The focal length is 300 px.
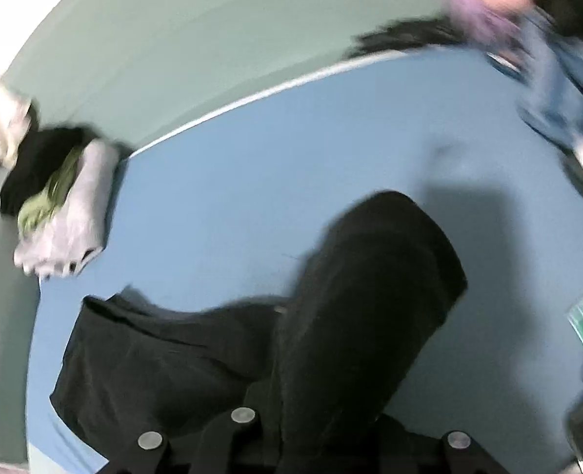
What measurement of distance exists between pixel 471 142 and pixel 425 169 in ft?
0.217

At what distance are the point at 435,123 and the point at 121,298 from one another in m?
0.417

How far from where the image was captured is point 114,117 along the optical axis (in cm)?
46.8

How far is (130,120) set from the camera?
0.480 meters

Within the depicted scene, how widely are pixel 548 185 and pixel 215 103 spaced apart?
48.8 cm

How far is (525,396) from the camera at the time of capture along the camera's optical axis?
0.141m

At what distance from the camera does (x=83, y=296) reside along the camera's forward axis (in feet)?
1.244

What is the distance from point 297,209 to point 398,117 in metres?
0.161

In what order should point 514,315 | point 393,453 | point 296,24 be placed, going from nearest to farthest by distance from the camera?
1. point 393,453
2. point 514,315
3. point 296,24

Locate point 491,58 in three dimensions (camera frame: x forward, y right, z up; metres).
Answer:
(0.300, 0.275, 0.264)

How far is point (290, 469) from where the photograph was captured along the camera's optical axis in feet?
0.186

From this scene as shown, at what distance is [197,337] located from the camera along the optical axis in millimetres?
247

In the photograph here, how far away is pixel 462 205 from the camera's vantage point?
0.763ft

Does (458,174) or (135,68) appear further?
(135,68)

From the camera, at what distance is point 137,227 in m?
0.391

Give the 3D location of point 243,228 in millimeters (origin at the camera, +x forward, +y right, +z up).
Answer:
(310, -50, 9)

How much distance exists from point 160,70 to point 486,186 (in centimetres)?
49.1

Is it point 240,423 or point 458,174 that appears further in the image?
point 458,174

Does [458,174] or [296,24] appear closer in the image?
[458,174]

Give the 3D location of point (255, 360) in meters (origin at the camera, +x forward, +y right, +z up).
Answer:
(0.216, -0.028, -0.094)

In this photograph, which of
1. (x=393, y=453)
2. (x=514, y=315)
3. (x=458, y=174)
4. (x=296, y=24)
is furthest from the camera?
(x=296, y=24)

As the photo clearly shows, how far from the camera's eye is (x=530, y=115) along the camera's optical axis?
24.6 cm

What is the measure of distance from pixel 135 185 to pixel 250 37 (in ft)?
0.982
